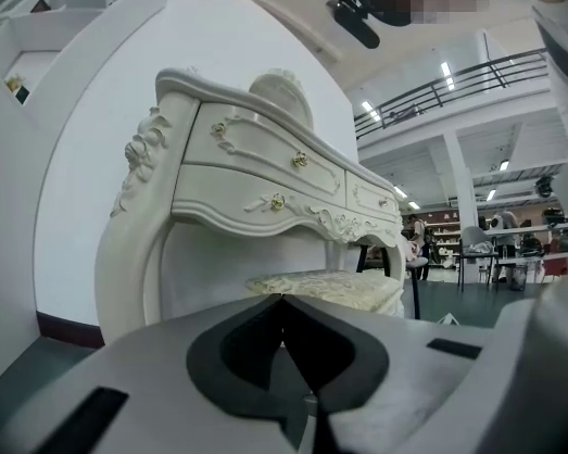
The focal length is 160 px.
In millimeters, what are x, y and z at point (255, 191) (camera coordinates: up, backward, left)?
(55, -249, 44)

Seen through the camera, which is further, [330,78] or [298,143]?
[330,78]

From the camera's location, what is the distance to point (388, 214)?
1.836 ft

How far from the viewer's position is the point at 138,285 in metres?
0.159

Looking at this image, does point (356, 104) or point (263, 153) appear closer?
point (263, 153)

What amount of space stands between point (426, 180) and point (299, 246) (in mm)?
5127

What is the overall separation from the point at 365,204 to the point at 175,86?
550 mm

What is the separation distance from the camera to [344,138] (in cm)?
122.9

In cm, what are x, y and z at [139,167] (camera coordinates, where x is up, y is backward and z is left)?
(7.6, -16.6, 19.1)

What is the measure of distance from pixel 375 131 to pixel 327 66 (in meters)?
2.844

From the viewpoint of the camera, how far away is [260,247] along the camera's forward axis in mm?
711

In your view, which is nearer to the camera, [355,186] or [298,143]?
[298,143]

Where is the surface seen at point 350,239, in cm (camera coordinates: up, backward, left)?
(-3.5, -43.3, -18.1)

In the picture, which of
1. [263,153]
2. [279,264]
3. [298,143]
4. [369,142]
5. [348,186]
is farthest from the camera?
[369,142]

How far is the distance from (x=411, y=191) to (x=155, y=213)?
21.378ft

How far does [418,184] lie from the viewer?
4.091m

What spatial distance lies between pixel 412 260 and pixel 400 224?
239mm

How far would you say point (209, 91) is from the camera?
0.205 meters

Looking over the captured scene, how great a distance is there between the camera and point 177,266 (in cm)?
49.9

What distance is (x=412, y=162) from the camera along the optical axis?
10.056ft

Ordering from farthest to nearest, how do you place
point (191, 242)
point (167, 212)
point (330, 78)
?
1. point (330, 78)
2. point (191, 242)
3. point (167, 212)

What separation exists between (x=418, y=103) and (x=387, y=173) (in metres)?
1.916

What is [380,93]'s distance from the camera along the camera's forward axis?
3379 mm
